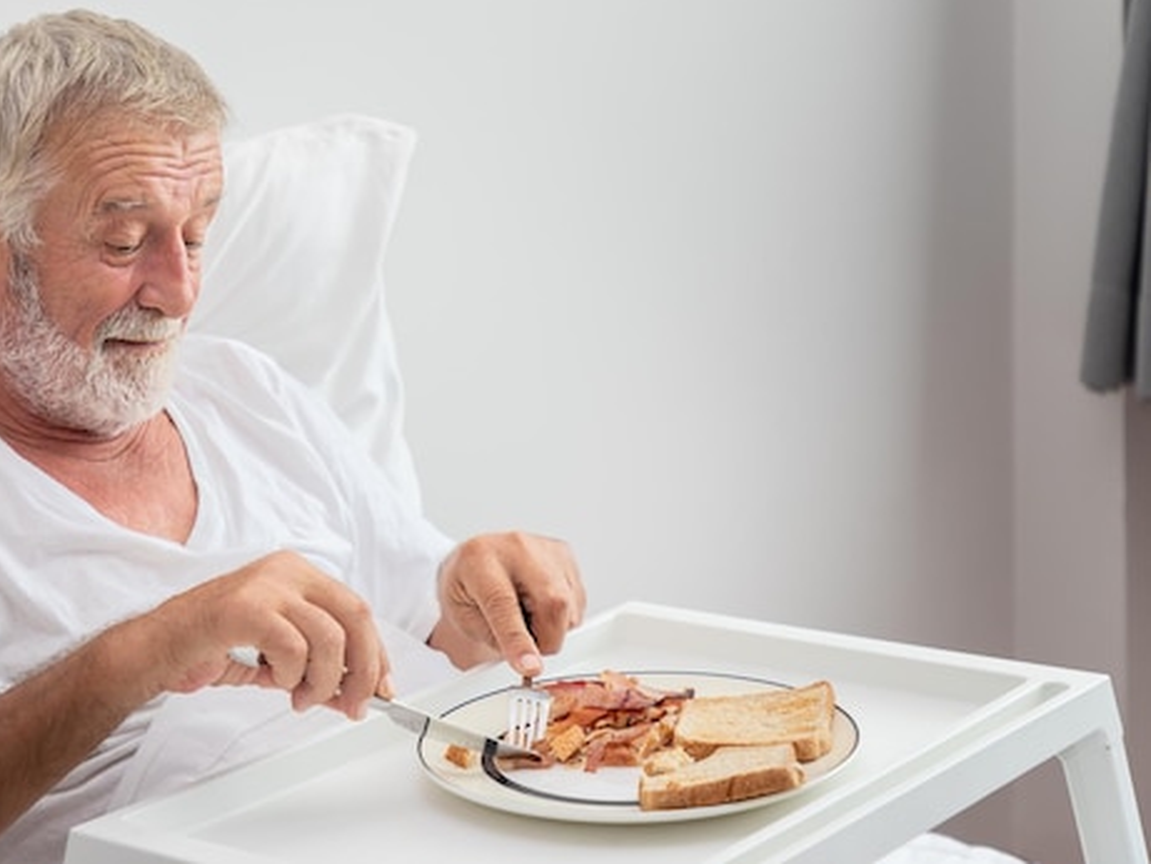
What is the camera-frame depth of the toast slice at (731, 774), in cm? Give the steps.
Edge pixels: (637, 794), (801, 764)
Real size parallel to the image plane ≈ 9.6 cm
Apparent size = √((801 − 637)² + (794 − 764)²) = 167 px
Focal length ≈ 3450 px
Depth = focal length × real size / apparent size = 3450 × 9.6 / 167 = 198.3 cm
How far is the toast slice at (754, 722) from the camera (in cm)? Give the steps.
Edge pixels: (673, 739), (834, 718)
Real size parallel to the image plane ≈ 9.9 cm
Apparent size = √((834 − 673)² + (739 − 718)²) = 162 px
Depth = focal length × real size / apparent size = 3450 × 9.9 / 162 = 210.8 cm
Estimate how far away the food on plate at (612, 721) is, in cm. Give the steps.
Edge pixels: (510, 711), (673, 730)
Real size parallel to the image plane ≈ 10.3 cm
Apparent size = √((673 − 510)² + (730 − 711)²) = 164 px
Depth = focal length × real size / apparent size = 3450 × 10.3 / 164 = 216.7 cm
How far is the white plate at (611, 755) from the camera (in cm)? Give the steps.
Edge pixels: (416, 744), (858, 744)
Real size parallel to the image plane ≈ 26.3 cm
Apparent size = 858 − 416 = 442 px
Depth = focal length × real size / apparent size = 3450 × 26.3 / 442 = 205.3 cm
